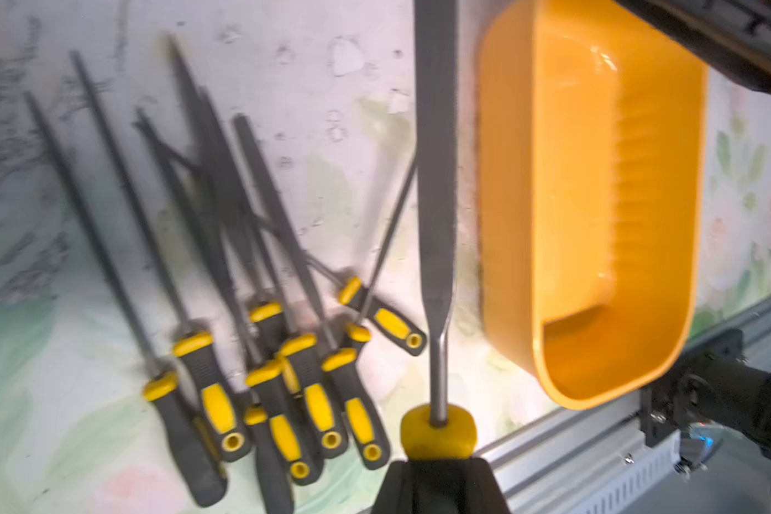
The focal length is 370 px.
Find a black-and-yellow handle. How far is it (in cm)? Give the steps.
Pixel: (192, 449)
Endpoints: (160, 377), (216, 501)
Apparent size = √((216 - 160)² + (501 - 377)²) = 136 px
True size ≈ 6.1 cm
Depth = focal length · true size / apparent size = 370 · 6.1 / 136 = 16.6 cm
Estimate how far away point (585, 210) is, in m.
0.294
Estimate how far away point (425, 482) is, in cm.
8.2
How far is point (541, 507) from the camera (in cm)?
31.0
